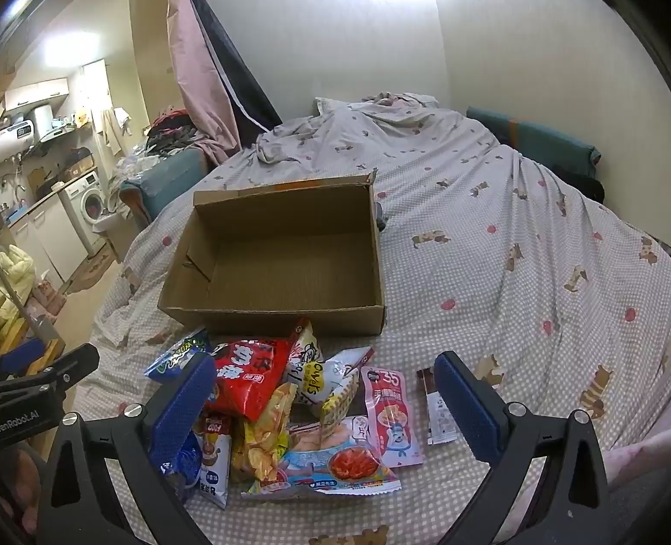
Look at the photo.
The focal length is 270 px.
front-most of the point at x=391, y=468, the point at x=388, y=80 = point at x=391, y=468
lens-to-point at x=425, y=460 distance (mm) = 196
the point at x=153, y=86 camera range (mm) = 1109
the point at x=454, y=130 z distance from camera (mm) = 966
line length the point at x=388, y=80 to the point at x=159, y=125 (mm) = 1380
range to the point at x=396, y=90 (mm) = 1418
